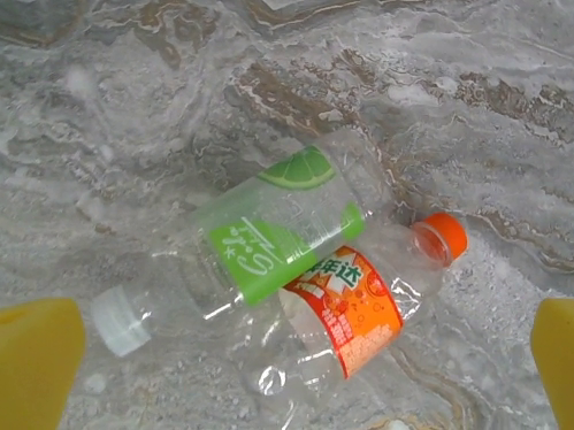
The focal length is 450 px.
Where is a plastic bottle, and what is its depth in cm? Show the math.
Location: (265, 231)
Opposite edges: (208, 203), (274, 292)
Span in pixels = sqrt((274 - 208)**2 + (292 - 203)**2) = 111 px
Physical span ~ 5.5 cm
Depth = focal length * physical span / span in pixels = 450 * 5.5 / 111 = 22.3 cm
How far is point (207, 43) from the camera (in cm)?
29.5
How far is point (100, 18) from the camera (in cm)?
28.3
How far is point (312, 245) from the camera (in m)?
0.226
